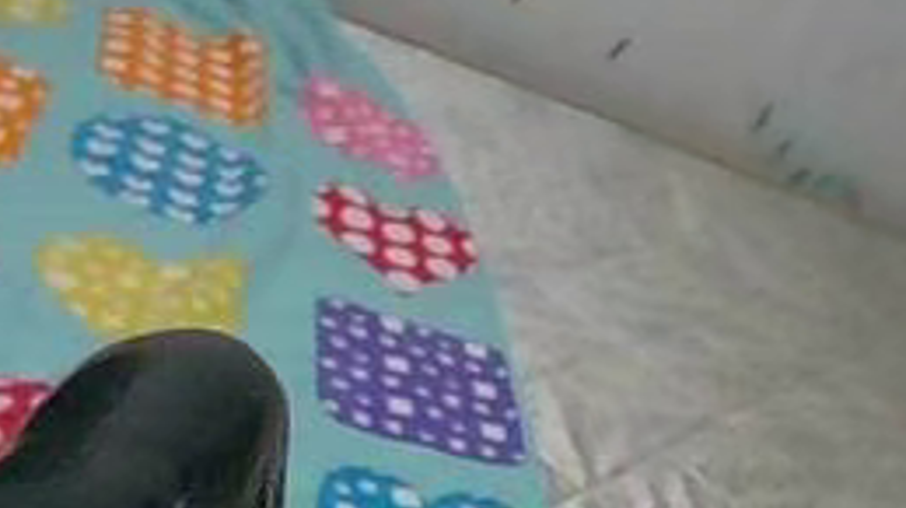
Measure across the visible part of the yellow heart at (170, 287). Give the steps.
Actual size ≈ 11.1 cm
Opposite edges: (54, 287), (243, 287)
Size in pixels = 243 − 54 = 189 px
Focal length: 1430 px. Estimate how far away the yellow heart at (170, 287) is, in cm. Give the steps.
Depth = focal length × actual size / size in pixels = 1430 × 11.1 / 189 = 84.0 cm
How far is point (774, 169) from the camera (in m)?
1.549
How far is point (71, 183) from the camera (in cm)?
84.9
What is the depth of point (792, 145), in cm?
154.0
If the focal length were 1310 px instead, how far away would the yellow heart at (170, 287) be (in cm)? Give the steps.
Depth = focal length × actual size / size in pixels = 1310 × 11.1 / 189 = 76.9 cm
